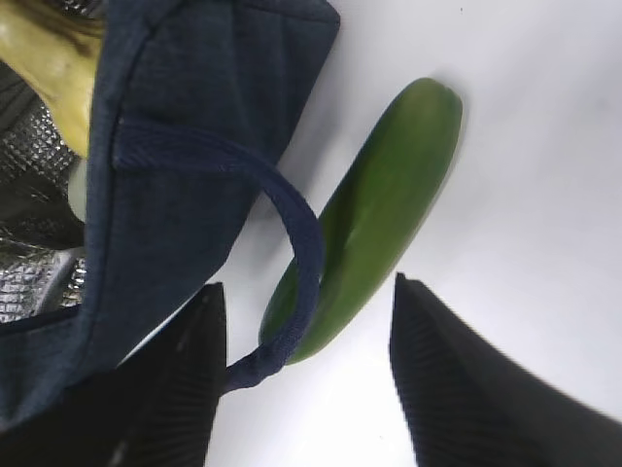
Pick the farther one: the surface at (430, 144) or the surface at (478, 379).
the surface at (430, 144)
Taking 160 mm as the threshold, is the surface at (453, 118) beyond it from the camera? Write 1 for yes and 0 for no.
1
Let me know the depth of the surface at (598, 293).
240 mm
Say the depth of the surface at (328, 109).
299 mm
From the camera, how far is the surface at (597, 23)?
251 mm
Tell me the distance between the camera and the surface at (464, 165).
268 mm
